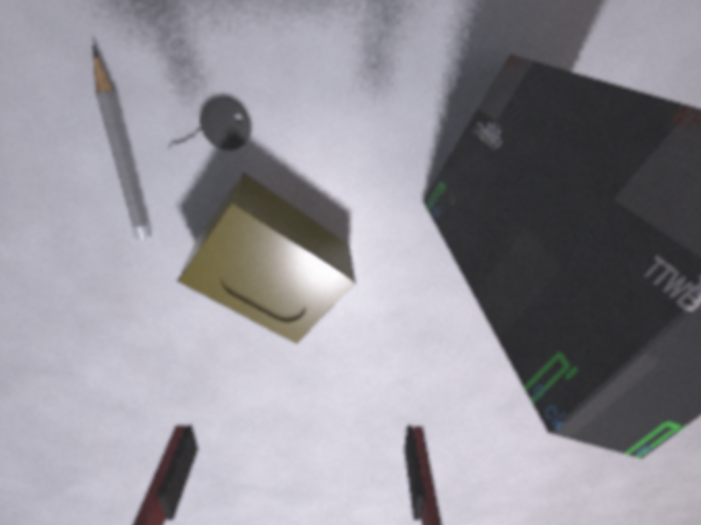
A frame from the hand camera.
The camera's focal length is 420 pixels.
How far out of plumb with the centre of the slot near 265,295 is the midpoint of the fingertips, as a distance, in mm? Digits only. 23
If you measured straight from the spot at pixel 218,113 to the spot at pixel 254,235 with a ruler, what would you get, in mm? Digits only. 63
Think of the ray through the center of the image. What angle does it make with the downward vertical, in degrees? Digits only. 32
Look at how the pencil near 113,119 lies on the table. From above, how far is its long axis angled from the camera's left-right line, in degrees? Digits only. 88
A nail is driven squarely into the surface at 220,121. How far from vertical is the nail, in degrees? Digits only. 0
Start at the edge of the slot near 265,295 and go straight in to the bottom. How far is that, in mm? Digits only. 3
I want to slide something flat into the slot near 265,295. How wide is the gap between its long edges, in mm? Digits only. 21
